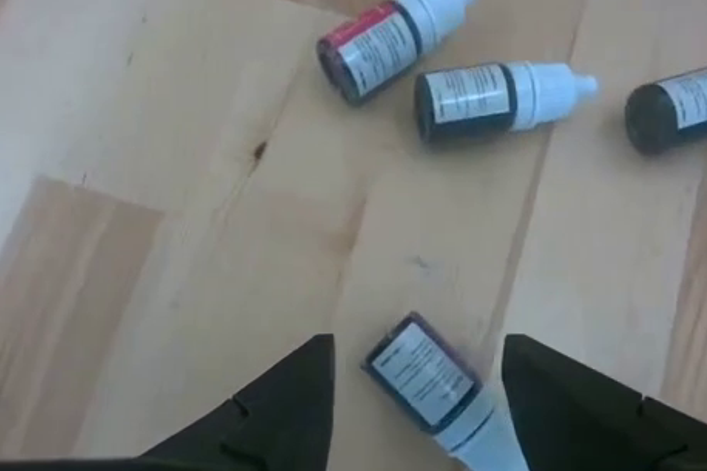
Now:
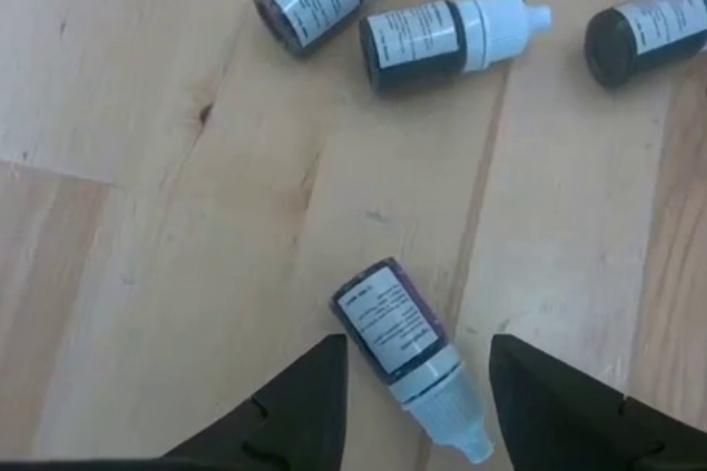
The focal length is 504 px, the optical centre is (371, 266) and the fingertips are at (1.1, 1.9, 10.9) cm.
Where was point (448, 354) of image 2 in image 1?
[484, 403]
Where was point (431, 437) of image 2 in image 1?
out of view
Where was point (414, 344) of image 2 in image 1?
[452, 393]
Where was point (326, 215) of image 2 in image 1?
[371, 257]
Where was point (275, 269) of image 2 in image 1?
[318, 305]
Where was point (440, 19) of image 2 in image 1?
[494, 82]
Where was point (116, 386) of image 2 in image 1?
[155, 407]
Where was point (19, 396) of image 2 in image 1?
[60, 410]
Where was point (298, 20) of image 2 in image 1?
[360, 73]
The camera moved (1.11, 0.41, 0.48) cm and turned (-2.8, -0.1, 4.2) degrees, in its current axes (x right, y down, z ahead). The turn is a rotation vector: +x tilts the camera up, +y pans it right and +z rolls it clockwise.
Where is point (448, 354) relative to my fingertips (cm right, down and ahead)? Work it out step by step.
Same point in image 1: (484, 403)
Lens distortion: small
With the camera's turn undone = (484, 403) rotated by (2.8, 0.1, -4.2) degrees = (492, 368)
Shift in x = 492 - 448 = 44 px
Pixels from centre = 492 - 371 = 121 px
Depth = (focal length * move right - pixels from centre * move ahead) / shift = (504 * 1.11 - 121 * 0.48) / 44 = (559.44 - 58.08) / 44 = 501.36 / 44 = 11.4 cm
Right of the camera = (x - centre x) * depth / focal length = (448 - 371) * 11.4 / 504 = 1.7 cm
Down from the camera = (y - centre y) * depth / focal length = (354 - 266) * 11.4 / 504 = 2.0 cm
Offset = (right, down, depth) - fingertips = (1.7, 2.0, 11.4) - (1.1, 1.9, 10.9) = (0.6, 0.1, 0.5) cm
Between the fingers? yes
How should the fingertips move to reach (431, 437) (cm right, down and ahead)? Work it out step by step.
Same point in image 1: out of view, so can't triangulate
Depth: about 11.3 cm
Right of the camera = (x - centre x) * depth / focal length = (431 - 371) * 11.3 / 504 = 1.3 cm
Down from the camera = (y - centre y) * depth / focal length = (437 - 266) * 11.3 / 504 = 3.8 cm
Offset = (right, down, depth) - fingertips = (1.3, 3.8, 11.3) - (1.1, 1.9, 10.9) = (0.2, 1.9, 0.4) cm
Between the fingers? no
